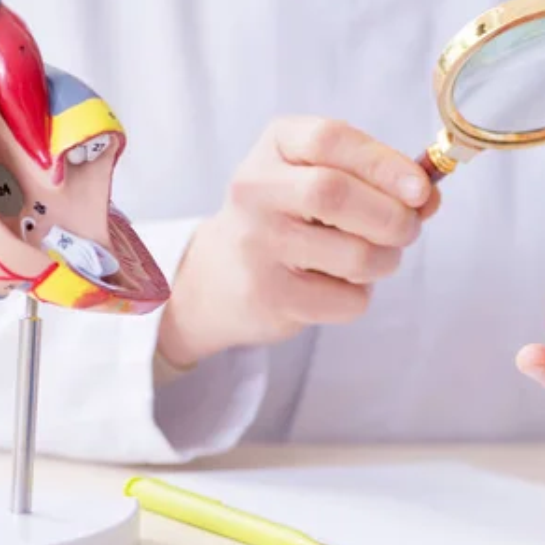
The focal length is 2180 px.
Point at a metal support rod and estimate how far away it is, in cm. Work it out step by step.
Position in the image: (27, 409)
Edge pixels: (21, 514), (32, 297)
Span in pixels = √((32 - 21)² + (514 - 297)²) = 217 px
Real span ≈ 9.2 cm
Distance from the camera = focal length · real span / span in pixels = 2180 · 9.2 / 217 = 92.4 cm
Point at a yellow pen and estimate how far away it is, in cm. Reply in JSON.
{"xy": [224, 519], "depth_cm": 96.0}
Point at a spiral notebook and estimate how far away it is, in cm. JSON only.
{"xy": [461, 523], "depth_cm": 98.7}
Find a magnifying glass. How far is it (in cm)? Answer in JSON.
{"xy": [531, 73], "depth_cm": 97.2}
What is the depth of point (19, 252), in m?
0.89
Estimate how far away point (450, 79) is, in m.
0.94
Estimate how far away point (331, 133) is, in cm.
104.9
